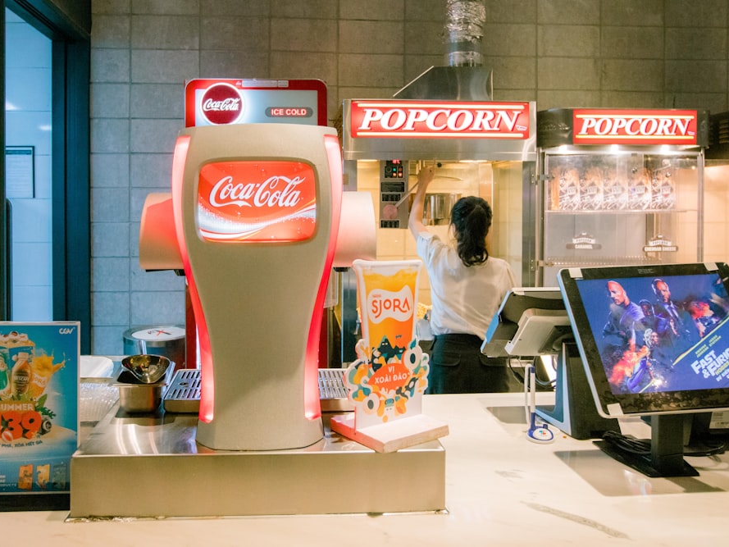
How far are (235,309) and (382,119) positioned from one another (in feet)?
9.03

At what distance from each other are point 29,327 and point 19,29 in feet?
12.5

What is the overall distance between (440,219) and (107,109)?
2318 mm

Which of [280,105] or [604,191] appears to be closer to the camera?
[280,105]

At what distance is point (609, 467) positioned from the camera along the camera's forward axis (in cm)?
150

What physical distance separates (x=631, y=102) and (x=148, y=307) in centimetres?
366

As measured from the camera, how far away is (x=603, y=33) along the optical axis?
4.97m

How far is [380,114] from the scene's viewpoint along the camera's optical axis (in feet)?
12.4

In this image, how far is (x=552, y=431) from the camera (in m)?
1.73

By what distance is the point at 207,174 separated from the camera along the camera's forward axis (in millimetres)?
1180

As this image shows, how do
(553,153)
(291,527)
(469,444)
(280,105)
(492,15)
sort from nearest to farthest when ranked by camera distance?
(291,527), (469,444), (280,105), (553,153), (492,15)

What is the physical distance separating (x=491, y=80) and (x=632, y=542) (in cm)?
341

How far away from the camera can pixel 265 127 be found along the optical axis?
1.19m

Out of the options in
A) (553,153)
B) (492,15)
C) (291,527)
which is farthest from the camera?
(492,15)

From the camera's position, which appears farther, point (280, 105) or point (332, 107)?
point (332, 107)

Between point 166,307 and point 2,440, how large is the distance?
3.48 m

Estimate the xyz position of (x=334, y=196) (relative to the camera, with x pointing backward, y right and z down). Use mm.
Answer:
(-1219, -52, -134)

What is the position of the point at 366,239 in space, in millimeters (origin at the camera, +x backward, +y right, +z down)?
(-1292, 3, -62)

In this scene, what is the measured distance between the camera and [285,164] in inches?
46.9

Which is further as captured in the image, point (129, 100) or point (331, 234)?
point (129, 100)

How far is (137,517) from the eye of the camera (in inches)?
47.4

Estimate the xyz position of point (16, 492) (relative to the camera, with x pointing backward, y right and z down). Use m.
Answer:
(-1.27, -0.63, 0.40)

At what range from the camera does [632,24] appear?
4980mm
